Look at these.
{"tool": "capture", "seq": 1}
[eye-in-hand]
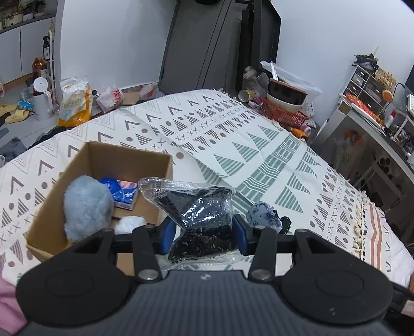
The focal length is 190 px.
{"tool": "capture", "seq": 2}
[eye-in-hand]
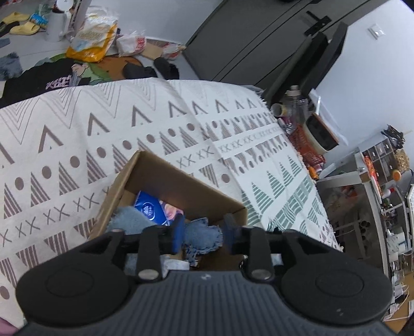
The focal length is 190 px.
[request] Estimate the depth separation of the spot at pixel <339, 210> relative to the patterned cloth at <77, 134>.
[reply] Looks like 23.4 inches.
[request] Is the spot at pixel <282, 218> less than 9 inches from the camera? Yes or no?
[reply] no
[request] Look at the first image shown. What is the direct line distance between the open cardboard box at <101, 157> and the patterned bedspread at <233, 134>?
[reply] ~14.3 inches
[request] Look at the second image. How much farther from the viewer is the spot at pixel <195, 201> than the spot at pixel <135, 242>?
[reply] Looks like 6.2 inches.
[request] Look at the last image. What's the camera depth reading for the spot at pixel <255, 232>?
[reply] Depth: 3.6 inches.
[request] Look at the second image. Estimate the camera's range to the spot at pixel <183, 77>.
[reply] Depth: 48.8 inches.
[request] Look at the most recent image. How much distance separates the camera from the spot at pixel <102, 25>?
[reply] Maybe 25.2 inches.
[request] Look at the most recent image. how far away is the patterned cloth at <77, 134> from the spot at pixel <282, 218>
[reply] Straight line: 17.9 inches.
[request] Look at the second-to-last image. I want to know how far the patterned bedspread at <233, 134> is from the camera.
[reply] It's about 21.1 inches away.
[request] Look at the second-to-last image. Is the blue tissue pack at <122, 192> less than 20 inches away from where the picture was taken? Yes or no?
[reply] yes
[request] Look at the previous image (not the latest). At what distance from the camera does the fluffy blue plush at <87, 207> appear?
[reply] The depth is 8.2 inches.
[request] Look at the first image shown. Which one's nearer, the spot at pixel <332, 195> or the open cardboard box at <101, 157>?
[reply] The open cardboard box at <101, 157>, it seems.
